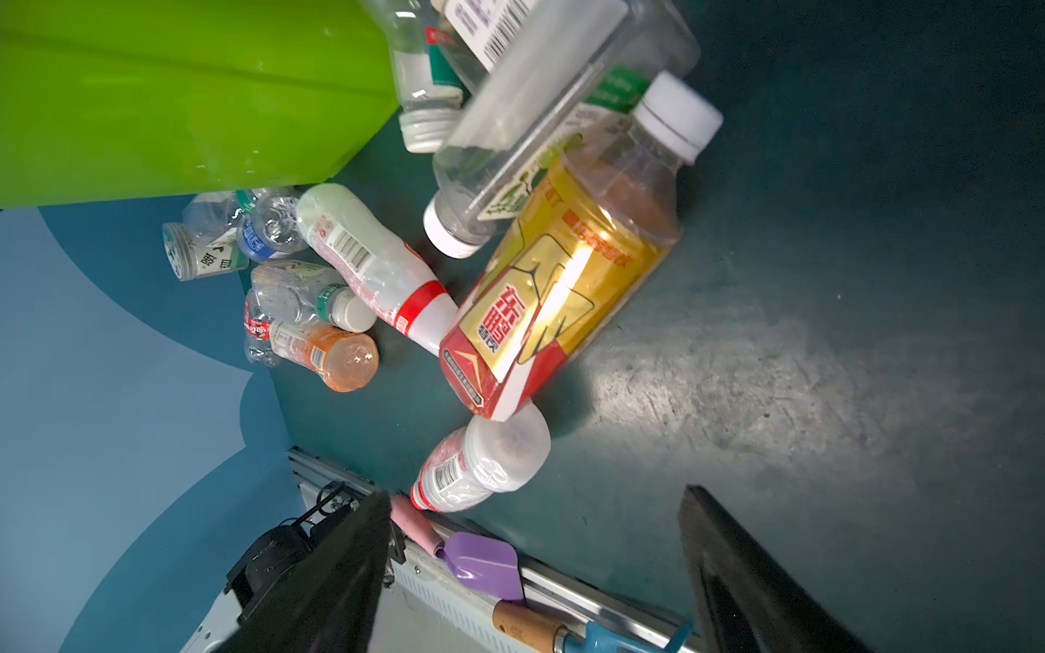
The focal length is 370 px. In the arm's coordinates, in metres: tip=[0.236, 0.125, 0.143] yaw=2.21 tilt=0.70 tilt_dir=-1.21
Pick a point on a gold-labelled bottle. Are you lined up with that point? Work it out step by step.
Gold-labelled bottle: pixel (565, 271)
Spot straight below the gripper: (680, 340)
Error right in the picture ≈ -0.034 m
Error up in the picture ≈ 0.041 m
Picture right, in the arm's axes = (cos(yaw), sin(yaw)) = (cos(2.21), sin(2.21)) = (-0.597, 0.803)
Picture up, in the arm's axes = (-sin(yaw), cos(yaw)) = (-0.803, -0.597)
Move = error right × picture right + error up × picture up = -0.034 × (-0.597, 0.803) + 0.041 × (-0.803, -0.597) = (-0.013, -0.052) m
Goal = tip + move = (0.236, 0.125) + (-0.013, -0.052) = (0.223, 0.073) m
Length of the move = √((-0.013)² + (-0.052)²) = 0.054 m
Lined up (within 0.02 m)? 0.054 ≥ 0.02, so no
